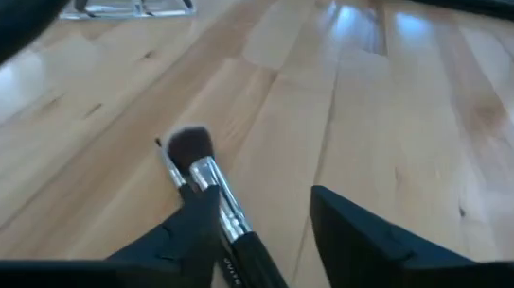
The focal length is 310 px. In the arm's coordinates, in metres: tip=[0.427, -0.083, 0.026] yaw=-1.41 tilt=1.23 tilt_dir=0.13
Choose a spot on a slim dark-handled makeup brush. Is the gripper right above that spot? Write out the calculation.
Slim dark-handled makeup brush: pixel (190, 144)
Where the gripper would land: (260, 235)
Error right in the picture ~ -0.034 m
Error up in the picture ~ 0.051 m
Picture right, in the arm's axes = (cos(yaw), sin(yaw)) = (cos(-1.41), sin(-1.41)) = (0.160, -0.987)
Picture up, in the arm's axes = (-sin(yaw), cos(yaw)) = (0.987, 0.160)
Move = error right * picture right + error up * picture up = -0.034 * (0.160, -0.987) + 0.051 * (0.987, 0.160) = (0.045, 0.042) m
New position = tip + move = (0.427, -0.083) + (0.045, 0.042) = (0.472, -0.041) m
Distance to move = sqrt(0.045**2 + 0.042**2) = 0.062 m
Lined up (within 0.02 m)? 0.062 >= 0.02, so no
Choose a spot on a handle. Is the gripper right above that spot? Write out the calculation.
Handle: pixel (266, 284)
Where the gripper would land: (260, 235)
Error right in the picture ~ 0.002 m
Error up in the picture ~ -0.019 m
Picture right, in the arm's axes = (cos(yaw), sin(yaw)) = (cos(-1.41), sin(-1.41)) = (0.160, -0.987)
Picture up, in the arm's axes = (-sin(yaw), cos(yaw)) = (0.987, 0.160)
Move = error right * picture right + error up * picture up = 0.002 * (0.160, -0.987) + (-0.019) * (0.987, 0.160) = (-0.018, -0.005) m
New position = tip + move = (0.427, -0.083) + (-0.018, -0.005) = (0.409, -0.088) m
Distance to move = sqrt((-0.018)**2 + (-0.005)**2) = 0.019 m
Lined up (within 0.02 m)? 0.019 < 0.02, so yes
